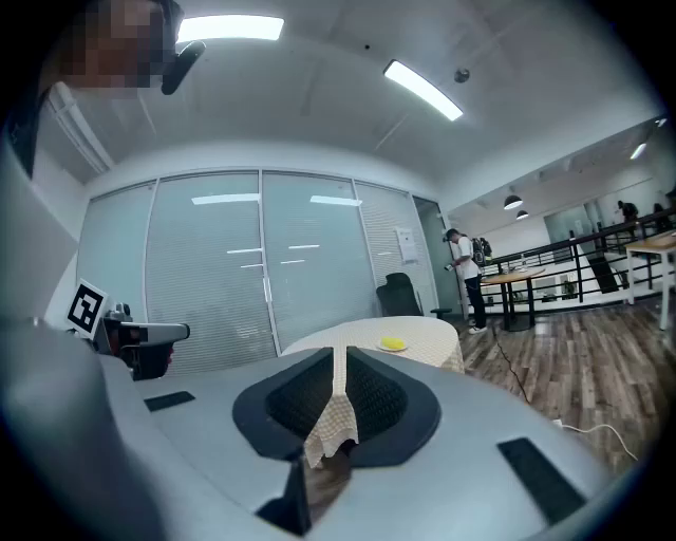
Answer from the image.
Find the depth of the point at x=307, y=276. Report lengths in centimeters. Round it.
about 143 cm
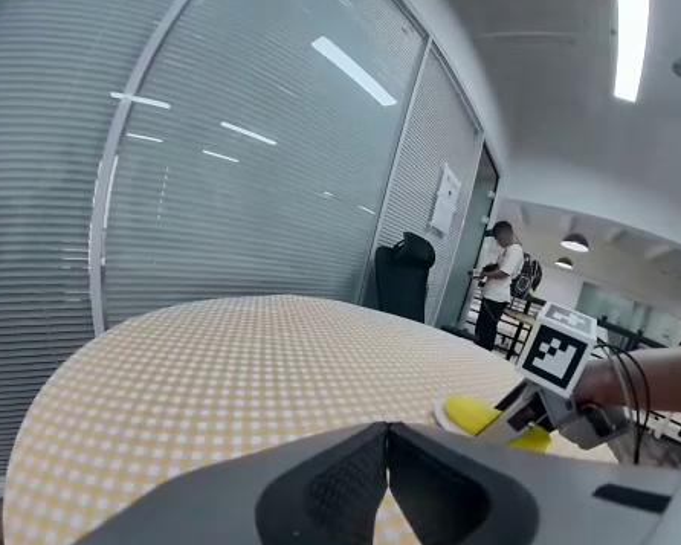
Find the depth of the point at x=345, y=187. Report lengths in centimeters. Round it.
about 101 cm
